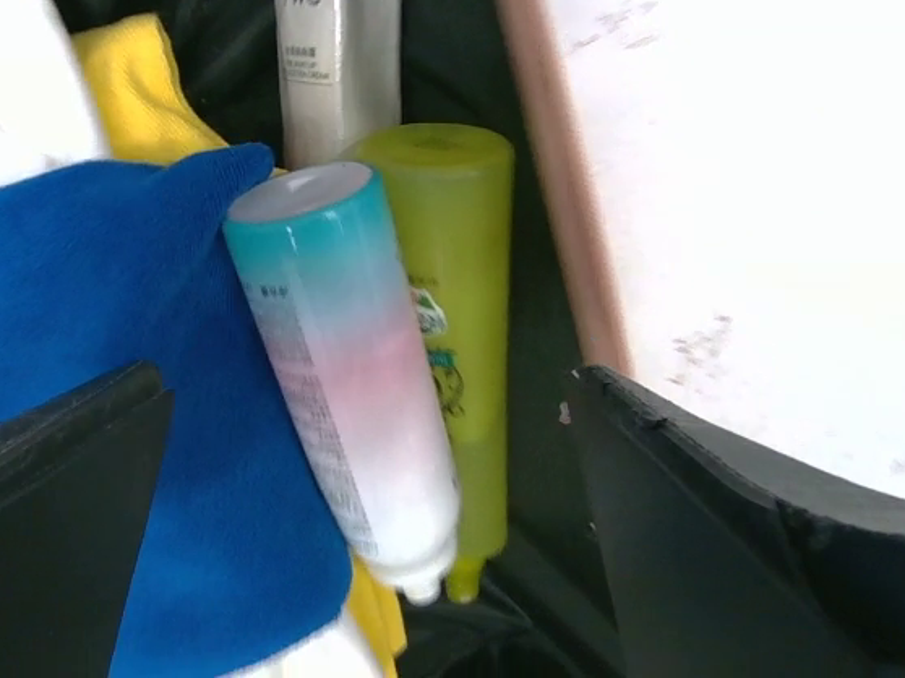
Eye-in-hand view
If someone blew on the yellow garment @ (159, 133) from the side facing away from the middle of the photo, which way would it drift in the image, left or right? right
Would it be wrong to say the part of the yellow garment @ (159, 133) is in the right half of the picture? yes
